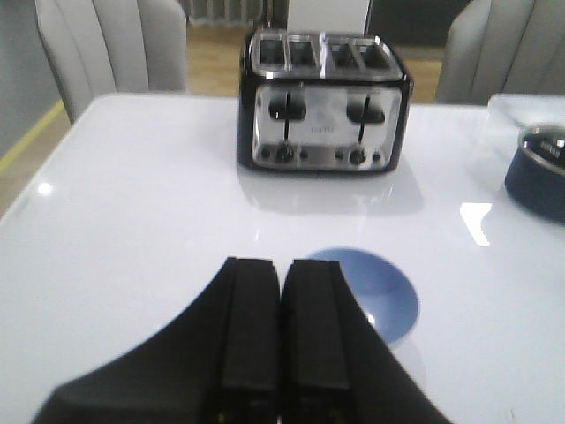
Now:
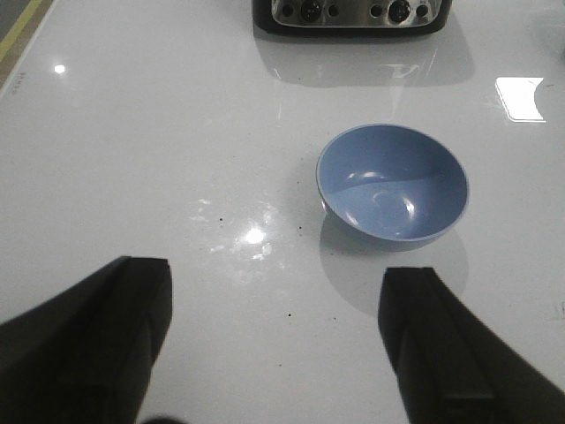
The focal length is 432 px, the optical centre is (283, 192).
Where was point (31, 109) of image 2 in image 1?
[31, 232]
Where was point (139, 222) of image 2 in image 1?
[121, 336]
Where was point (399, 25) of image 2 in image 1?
[359, 168]
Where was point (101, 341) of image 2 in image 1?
on the gripper
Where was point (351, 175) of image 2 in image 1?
hidden
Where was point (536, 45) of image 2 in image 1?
[475, 184]
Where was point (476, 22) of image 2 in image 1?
[424, 164]
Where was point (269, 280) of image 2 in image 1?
hidden
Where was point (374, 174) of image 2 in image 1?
hidden
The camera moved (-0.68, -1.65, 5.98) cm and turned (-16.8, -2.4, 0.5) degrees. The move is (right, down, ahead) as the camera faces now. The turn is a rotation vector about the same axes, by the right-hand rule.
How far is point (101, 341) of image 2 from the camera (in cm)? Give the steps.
Match in image 1: it moves with the camera, so can't triangulate
Depth by eye ≈ 8.1 cm
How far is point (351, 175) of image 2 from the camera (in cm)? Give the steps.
Match in image 1: hidden, so can't triangulate
Depth by eye ≈ 44.7 cm
